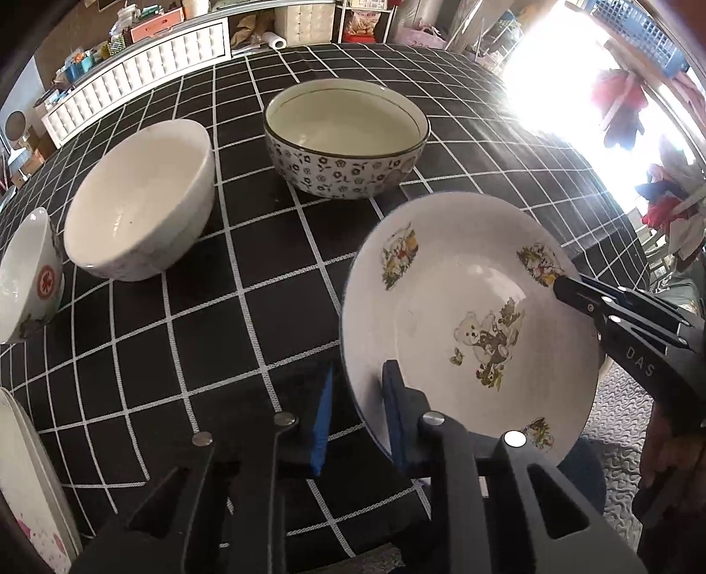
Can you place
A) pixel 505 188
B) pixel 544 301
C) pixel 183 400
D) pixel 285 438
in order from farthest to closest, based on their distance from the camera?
pixel 505 188
pixel 544 301
pixel 183 400
pixel 285 438

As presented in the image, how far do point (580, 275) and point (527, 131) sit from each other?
13.75 inches

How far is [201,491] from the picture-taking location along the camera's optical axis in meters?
0.04

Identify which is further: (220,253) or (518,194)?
(518,194)

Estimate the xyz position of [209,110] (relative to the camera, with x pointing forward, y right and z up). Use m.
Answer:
(0.241, -0.185, 0.232)

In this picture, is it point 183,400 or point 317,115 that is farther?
point 317,115

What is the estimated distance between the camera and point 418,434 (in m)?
0.07

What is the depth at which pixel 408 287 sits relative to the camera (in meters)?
0.16

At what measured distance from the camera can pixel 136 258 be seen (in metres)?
0.10

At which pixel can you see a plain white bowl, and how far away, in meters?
[141,198], 0.144 meters

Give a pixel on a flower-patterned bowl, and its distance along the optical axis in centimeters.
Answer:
[349, 132], 19.6 centimeters

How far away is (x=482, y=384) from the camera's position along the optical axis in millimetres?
159

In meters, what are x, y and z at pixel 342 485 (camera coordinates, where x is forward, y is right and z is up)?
(0.139, -0.010, -0.118)

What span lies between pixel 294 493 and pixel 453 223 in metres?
0.20

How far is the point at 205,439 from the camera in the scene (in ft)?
0.21

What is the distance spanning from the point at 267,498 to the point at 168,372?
0.15m

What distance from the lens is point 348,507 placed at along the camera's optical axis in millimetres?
133

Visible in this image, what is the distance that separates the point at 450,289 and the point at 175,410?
20.0 centimetres

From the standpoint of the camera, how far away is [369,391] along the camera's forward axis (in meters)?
0.12
